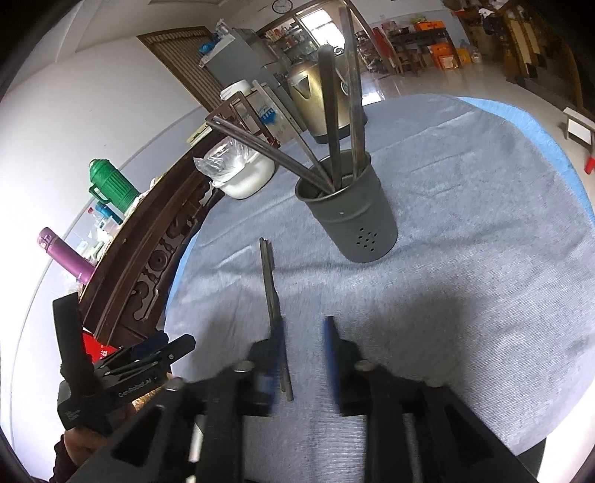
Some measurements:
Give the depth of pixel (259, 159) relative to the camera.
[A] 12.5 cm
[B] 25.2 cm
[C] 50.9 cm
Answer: [C] 50.9 cm
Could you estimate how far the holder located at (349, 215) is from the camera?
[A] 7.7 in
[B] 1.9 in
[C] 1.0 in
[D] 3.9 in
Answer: [A] 7.7 in
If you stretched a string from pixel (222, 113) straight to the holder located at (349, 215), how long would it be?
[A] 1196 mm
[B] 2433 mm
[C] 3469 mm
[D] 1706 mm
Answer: [D] 1706 mm
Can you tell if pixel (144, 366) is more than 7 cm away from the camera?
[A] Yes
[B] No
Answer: [A] Yes
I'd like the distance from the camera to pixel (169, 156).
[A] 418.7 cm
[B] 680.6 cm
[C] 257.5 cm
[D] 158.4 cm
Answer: [D] 158.4 cm
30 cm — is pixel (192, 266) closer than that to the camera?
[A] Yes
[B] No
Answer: [B] No
